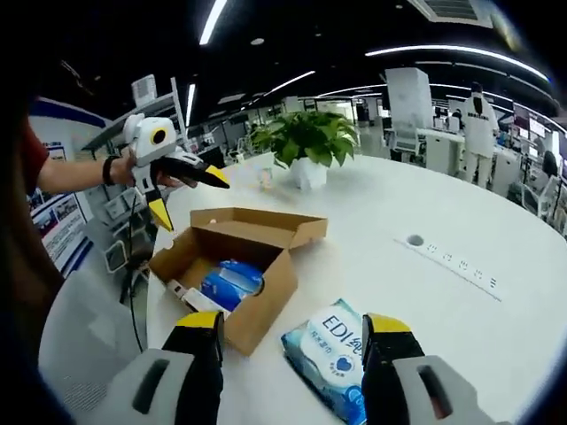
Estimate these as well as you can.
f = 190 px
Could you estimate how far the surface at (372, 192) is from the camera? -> about 23.2 in
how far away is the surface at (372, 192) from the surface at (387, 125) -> about 205.2 in
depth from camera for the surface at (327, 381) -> about 5.1 in
